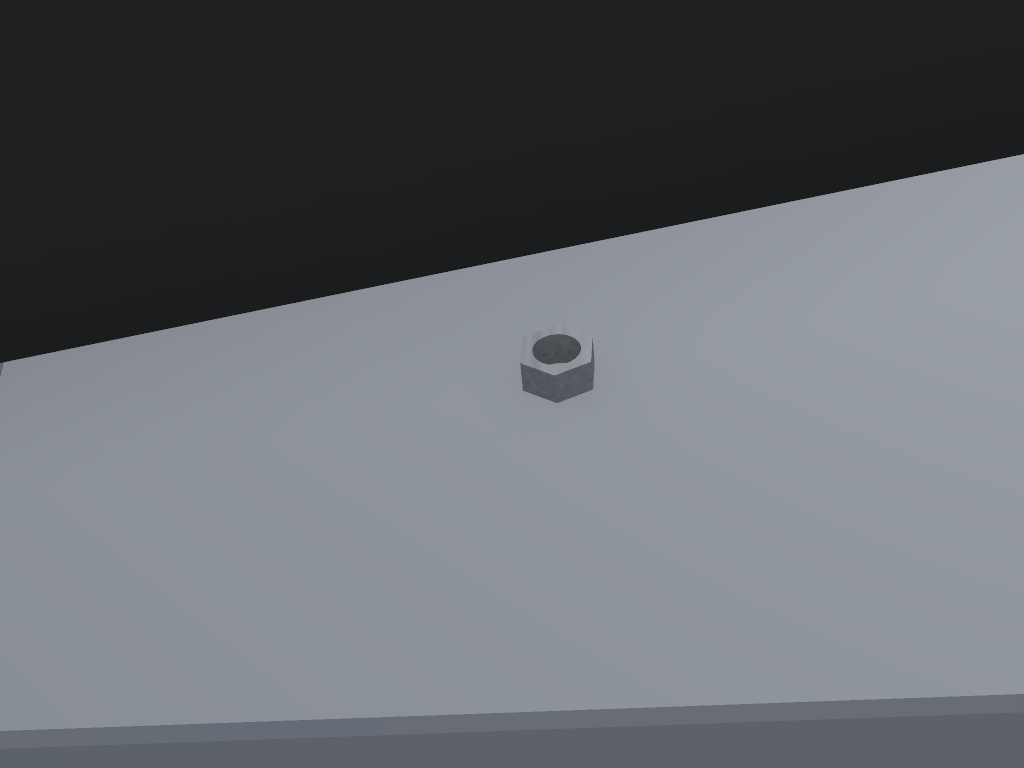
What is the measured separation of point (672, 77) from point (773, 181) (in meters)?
0.034

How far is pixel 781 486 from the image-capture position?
1.360 ft

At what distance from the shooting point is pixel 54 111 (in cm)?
42.7

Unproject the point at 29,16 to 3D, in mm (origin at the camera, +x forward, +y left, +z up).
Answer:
(415, 83, 63)

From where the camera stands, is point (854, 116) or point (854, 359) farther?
point (854, 116)

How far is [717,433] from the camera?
0.426m

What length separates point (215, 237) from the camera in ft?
1.482

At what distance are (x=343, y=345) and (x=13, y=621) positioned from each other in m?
0.086

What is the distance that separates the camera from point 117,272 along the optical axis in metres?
0.451

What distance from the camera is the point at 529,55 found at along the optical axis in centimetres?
44.3

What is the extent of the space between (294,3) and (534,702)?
0.132m

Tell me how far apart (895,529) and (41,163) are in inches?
6.48

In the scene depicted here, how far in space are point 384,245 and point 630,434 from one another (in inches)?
2.63

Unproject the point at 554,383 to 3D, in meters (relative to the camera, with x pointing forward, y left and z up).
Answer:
(0.433, -0.008, 0.000)

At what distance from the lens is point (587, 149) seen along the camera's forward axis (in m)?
0.459

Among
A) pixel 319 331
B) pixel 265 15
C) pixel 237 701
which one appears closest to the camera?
pixel 237 701

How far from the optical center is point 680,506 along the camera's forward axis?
41.3cm

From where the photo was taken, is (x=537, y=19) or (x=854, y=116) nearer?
(x=537, y=19)

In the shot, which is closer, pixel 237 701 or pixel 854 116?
pixel 237 701

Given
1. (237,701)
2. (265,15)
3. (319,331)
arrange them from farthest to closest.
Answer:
(319,331) > (265,15) > (237,701)

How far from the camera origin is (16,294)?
0.449m

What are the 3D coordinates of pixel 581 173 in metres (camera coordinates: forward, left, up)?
(0.462, -0.013, 0.040)

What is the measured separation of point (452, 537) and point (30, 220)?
10.0cm
